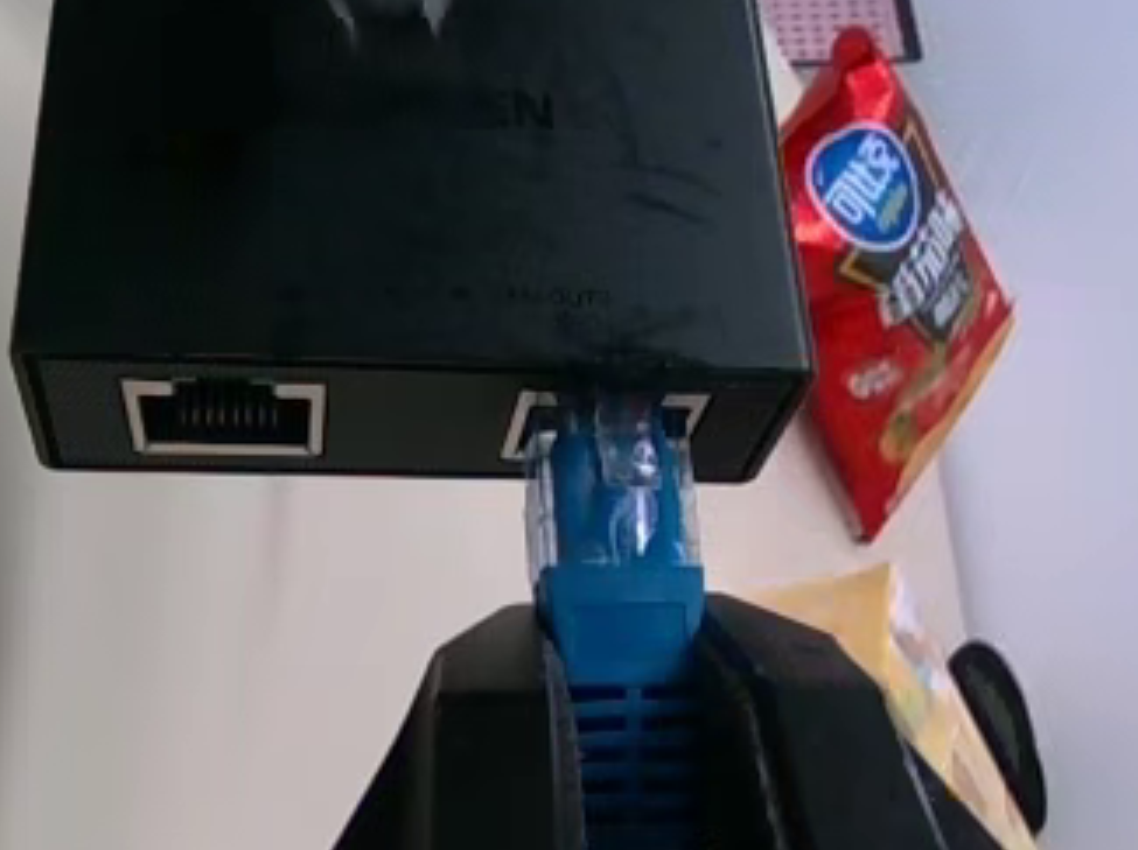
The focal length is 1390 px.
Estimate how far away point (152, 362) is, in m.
0.105
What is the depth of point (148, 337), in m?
0.106
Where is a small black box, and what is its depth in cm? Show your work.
Pixel: (411, 173)
Edges: (32, 170), (778, 185)
Apparent size = sqrt((778 - 32)^2 + (185 - 170)^2) = 746 px
Actual size ≈ 6.2 cm
Depth = focal length * actual size / apparent size = 1390 * 6.2 / 746 = 11.6 cm
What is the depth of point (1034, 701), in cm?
71.1
